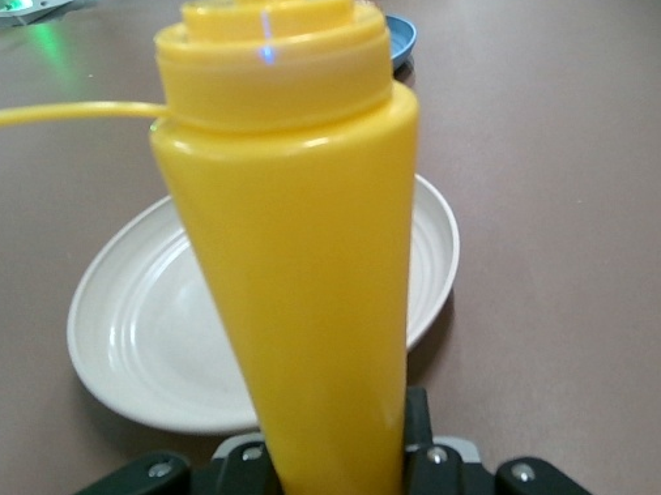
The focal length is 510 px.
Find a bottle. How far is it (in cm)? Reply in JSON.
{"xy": [284, 143], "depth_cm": 7.5}
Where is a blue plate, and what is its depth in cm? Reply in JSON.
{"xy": [404, 31], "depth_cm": 52.8}
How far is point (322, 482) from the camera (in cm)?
11.3
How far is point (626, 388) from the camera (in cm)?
21.0
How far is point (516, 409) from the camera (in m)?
0.208
